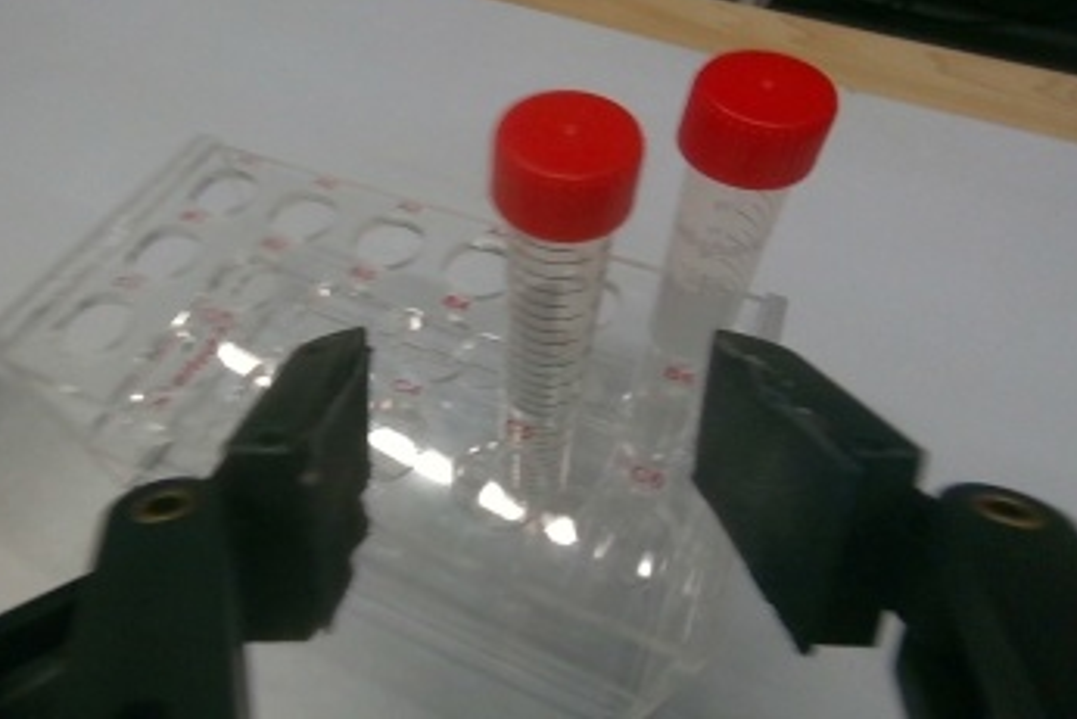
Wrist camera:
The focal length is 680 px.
breadth of the red cap at (568, 144):
0.7 inches
